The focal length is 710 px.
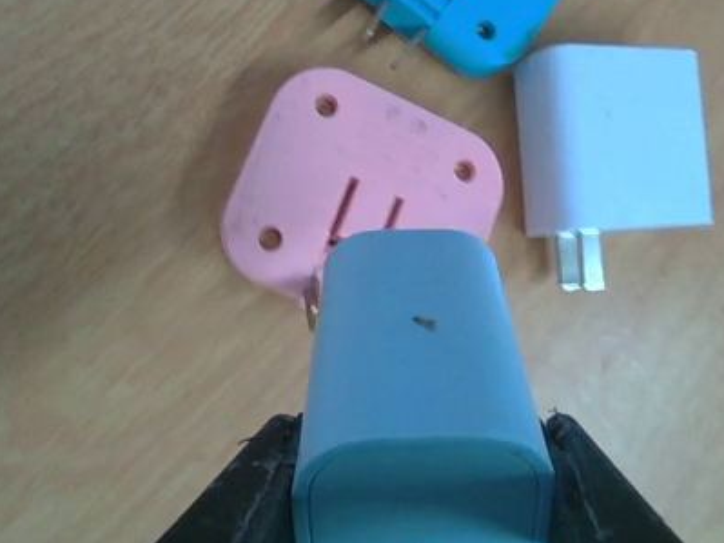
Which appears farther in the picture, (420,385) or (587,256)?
(587,256)

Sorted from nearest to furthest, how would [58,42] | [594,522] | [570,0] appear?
1. [594,522]
2. [58,42]
3. [570,0]

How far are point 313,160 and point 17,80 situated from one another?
0.073 m

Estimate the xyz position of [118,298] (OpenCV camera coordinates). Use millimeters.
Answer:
(-59, 6, 179)

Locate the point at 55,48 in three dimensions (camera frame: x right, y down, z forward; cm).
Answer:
(-7.5, -5.5, 17.5)

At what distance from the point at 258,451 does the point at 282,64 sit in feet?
0.436

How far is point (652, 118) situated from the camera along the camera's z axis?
18.5 cm

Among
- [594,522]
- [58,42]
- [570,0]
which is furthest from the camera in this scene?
[570,0]

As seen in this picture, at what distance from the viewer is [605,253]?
8.37 inches

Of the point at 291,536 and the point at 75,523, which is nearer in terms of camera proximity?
the point at 291,536

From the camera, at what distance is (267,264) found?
173 mm

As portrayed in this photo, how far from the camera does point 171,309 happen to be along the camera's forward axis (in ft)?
0.597

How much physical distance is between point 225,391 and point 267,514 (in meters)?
0.118

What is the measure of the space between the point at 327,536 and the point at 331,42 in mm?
147

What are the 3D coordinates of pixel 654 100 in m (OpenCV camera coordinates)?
(0.080, -0.047, 0.185)

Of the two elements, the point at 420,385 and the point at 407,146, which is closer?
the point at 420,385

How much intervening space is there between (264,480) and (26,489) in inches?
4.92

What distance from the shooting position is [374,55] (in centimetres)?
19.5

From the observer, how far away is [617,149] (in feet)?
0.598

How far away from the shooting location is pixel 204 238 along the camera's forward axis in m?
0.184

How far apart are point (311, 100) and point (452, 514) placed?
4.80 inches

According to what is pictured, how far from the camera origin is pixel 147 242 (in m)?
0.180

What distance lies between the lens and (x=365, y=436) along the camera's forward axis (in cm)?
7.1
